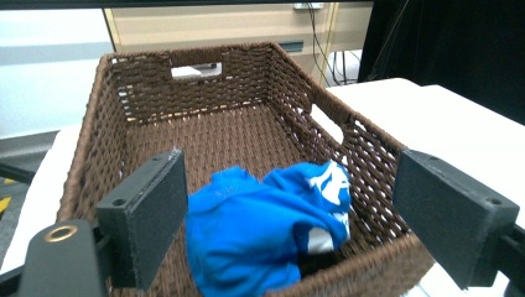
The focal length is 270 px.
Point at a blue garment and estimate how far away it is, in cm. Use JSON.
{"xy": [258, 222], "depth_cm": 21.0}
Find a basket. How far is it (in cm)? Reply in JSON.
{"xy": [232, 115], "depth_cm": 47.1}
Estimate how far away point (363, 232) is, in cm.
28.6
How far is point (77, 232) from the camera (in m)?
0.060
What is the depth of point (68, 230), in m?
0.062
